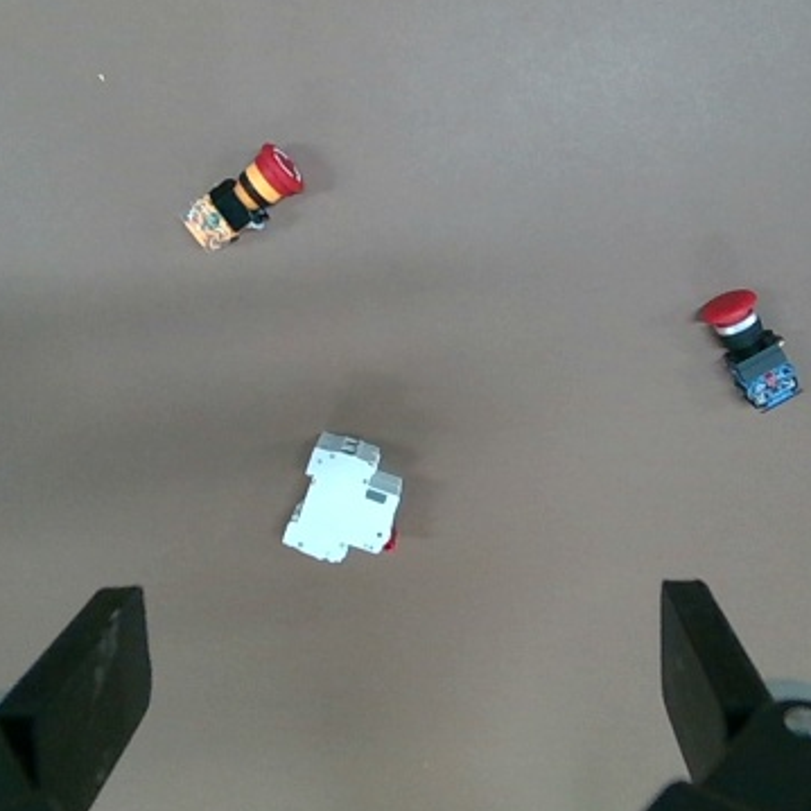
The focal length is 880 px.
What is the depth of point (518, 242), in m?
0.598
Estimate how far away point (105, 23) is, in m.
0.579
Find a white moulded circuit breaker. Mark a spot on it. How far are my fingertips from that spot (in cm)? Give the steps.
Where the fingertips would meet: at (404, 599), depth: about 16.4 cm
White moulded circuit breaker: at (353, 498), depth: about 58.8 cm
Forward = object depth - fingertip depth = 58.8 - 16.4 = 42.4 cm
Right of the fingertips: about -6.2 cm
Down from the fingertips: about 8.6 cm
Distance = sqrt(forward^2 + right^2 + down^2) = sqrt(42.4^2 + (-6.2)^2 + 8.6^2) = 43.7 cm
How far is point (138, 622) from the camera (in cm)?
14.7
